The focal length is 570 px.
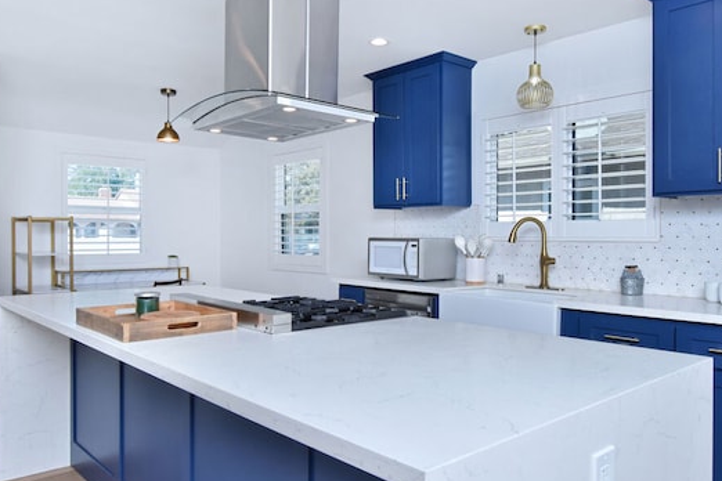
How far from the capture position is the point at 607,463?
110cm

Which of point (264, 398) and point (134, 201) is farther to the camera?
point (134, 201)

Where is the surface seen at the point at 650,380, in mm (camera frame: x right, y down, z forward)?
(637, 309, 1269)

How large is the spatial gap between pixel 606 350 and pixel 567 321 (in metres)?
1.38

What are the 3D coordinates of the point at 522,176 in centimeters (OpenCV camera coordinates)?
(107, -43, 382)

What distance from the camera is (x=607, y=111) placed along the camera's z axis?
11.0ft

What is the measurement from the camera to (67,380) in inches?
117

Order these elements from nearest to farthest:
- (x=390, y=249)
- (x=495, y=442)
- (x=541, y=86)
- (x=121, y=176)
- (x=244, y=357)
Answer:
(x=495, y=442) < (x=244, y=357) < (x=541, y=86) < (x=390, y=249) < (x=121, y=176)

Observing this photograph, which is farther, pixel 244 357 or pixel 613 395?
pixel 244 357

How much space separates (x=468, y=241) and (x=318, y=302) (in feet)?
5.82

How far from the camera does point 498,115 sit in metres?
3.95

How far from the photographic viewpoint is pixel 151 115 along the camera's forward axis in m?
5.68

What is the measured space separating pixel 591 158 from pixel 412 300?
1.39 metres

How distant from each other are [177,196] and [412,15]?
13.2ft

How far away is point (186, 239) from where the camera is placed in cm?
648

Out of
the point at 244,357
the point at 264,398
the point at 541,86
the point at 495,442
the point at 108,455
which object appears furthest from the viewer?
the point at 541,86

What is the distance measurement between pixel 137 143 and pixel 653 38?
4.97 meters

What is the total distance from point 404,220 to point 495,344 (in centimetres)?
293

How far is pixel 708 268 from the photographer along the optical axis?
2959 millimetres

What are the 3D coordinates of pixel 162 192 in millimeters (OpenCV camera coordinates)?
(-2188, -526, 6300)

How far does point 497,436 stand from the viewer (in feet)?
2.92

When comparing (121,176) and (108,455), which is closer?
(108,455)

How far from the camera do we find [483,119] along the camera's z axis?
4.05 meters
